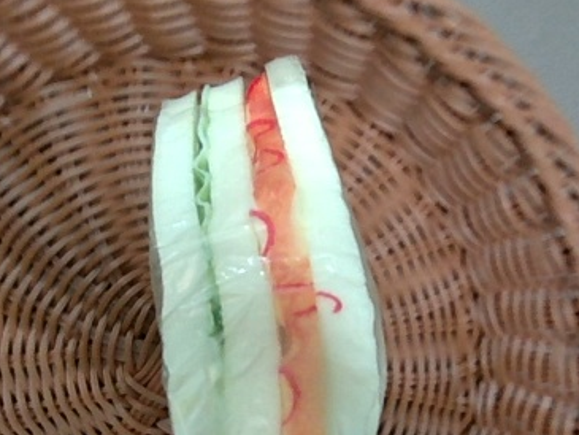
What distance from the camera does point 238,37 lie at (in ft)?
0.695

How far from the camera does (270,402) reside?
125mm

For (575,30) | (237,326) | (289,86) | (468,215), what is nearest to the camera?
(237,326)

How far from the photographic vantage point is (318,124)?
0.495 ft

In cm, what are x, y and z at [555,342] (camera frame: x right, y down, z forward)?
(9.1, 4.2, 20.1)

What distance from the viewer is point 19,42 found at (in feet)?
0.674

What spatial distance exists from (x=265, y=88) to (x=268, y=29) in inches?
2.28

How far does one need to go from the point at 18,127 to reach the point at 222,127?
108 millimetres

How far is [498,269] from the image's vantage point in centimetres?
21.5

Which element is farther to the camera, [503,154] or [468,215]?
[468,215]

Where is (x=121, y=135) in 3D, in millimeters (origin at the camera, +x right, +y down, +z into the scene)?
(-59, -29, 225)

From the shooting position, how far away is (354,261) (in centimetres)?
13.7

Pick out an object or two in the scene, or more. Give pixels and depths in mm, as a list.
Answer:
- sandwich (264,324): 131 mm

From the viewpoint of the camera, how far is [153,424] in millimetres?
233

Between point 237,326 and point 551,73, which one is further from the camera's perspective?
point 551,73

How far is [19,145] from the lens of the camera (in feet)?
0.742

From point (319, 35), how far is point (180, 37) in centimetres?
4.8

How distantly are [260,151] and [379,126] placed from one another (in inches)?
3.43
